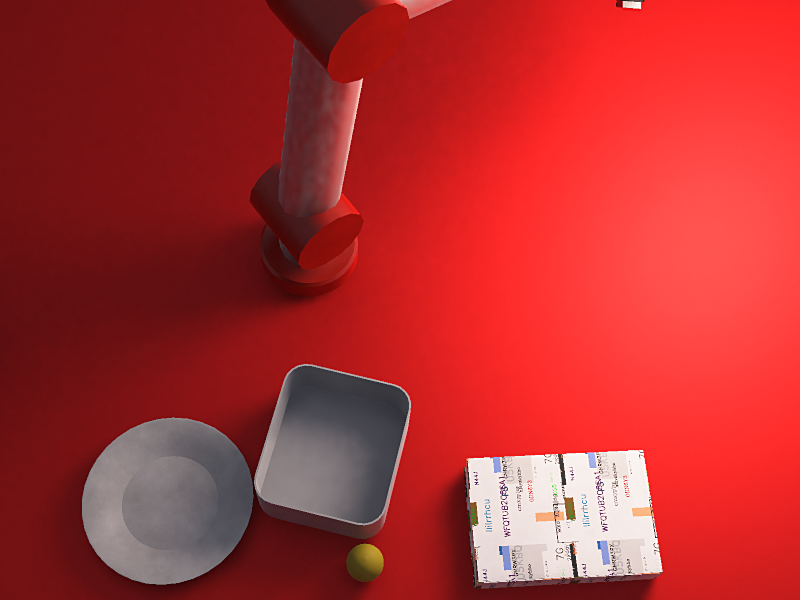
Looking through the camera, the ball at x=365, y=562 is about 1.2 m away.
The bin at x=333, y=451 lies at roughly 1.3 m from the camera.
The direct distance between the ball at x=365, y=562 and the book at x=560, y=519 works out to 0.2 m.
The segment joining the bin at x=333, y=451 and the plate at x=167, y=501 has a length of 0.2 m.
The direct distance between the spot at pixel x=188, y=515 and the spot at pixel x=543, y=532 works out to 0.4 m.
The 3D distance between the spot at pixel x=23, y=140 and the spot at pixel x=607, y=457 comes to 0.9 m.
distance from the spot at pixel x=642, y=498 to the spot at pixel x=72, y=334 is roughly 0.7 m
